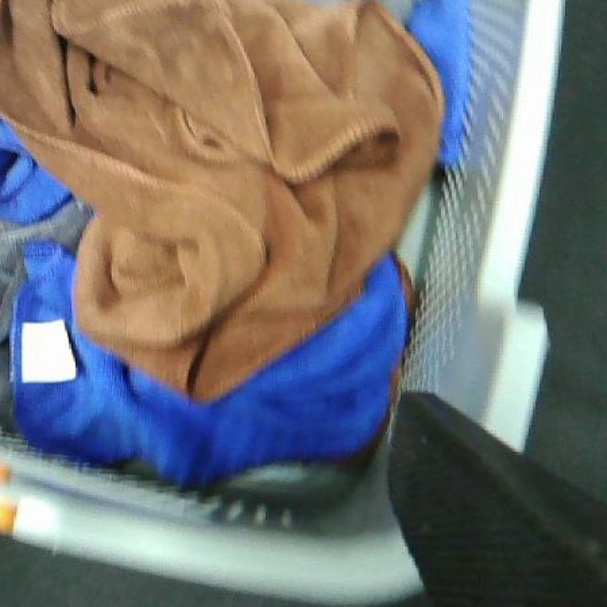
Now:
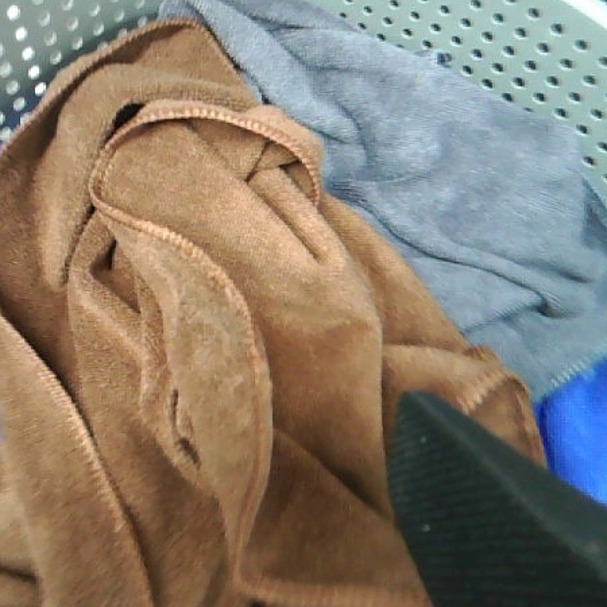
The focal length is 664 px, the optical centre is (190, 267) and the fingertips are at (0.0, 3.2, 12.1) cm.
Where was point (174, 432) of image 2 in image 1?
[196, 139]
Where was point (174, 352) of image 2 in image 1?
[168, 83]
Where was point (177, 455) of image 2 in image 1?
[205, 151]
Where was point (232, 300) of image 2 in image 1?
[186, 3]
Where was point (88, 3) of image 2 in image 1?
out of view
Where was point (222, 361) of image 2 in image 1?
[199, 55]
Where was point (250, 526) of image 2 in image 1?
[268, 140]
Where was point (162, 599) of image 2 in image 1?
[243, 211]
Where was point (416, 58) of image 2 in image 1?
out of view
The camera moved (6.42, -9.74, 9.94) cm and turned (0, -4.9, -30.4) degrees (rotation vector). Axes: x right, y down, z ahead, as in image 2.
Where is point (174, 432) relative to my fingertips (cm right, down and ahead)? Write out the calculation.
Same point in image 1: (196, 139)
Lens distortion: small
Corrected for the turn = (196, 139) rotated by (0, 4.9, 30.4) degrees = (315, 174)
Parallax in y = 174 − 432 = -258 px
Pixels from centre = 174 − 267 = -93 px
Depth = (focal length × move down − pixels from centre × move ahead) / parallax = (664 × (-9.74) − (-93) × 9.94) / (-258) = (-6467.36 − (-924.42)) / (-258) = -5542.94 / (-258) = 21.5 cm
Right of the camera = (x − centre x) × depth / focal length = (174 − 190) × 21.5 / 664 = -0.5 cm
Down from the camera = (y − centre y) × depth / focal length = (432 − 267) × 21.5 / 664 = 5.3 cm
From the fingertips = (right, down, depth) − fingertips = (-0.5, 5.3, 21.5) − (0.0, 3.2, 12.1) = (-0.5, 2.1, 9.4) cm
Between the fingers? no
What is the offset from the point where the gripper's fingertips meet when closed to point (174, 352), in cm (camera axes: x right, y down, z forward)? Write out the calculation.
Same point in image 1: (168, 83)
Lens distortion: small
Corrected for the turn = (168, 83) rotated by (0, 4.9, 30.4) degrees = (319, 111)
Parallax in y = 111 − 352 = -241 px
Pixels from centre = 111 − 267 = -156 px
Depth = (focal length × move down − pixels from centre × move ahead) / parallax = (664 × (-9.74) − (-156) × 9.94) / (-241) = (-6467.36 − (-1550.64)) / (-241) = -4916.72 / (-241) = 20.4 cm
Right of the camera = (x − centre x) × depth / focal length = (174 − 190) × 20.4 / 664 = -0.5 cm
Down from the camera = (y − centre y) × depth / focal length = (352 − 267) × 20.4 / 664 = 2.6 cm
From the fingertips = (right, down, depth) − fingertips = (-0.5, 2.6, 20.4) − (0.0, 3.2, 12.1) = (-0.5, -0.6, 8.3) cm
Between the fingers? no
